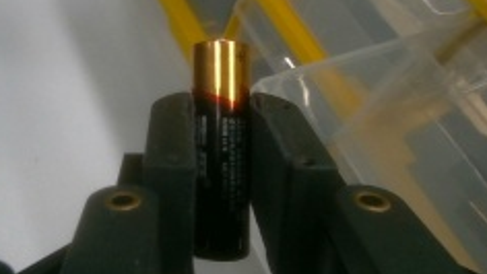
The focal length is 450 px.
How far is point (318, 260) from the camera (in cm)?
7.6
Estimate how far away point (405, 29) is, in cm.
20.7
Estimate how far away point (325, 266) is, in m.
0.074
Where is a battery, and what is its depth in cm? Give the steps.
Position in the image: (217, 151)
Endpoints: (220, 40), (220, 260)
Apparent span = 260 − 40 = 220 px
True span ≈ 4.9 cm
Distance = focal length × true span / apparent span = 450 × 4.9 / 220 = 10.0 cm
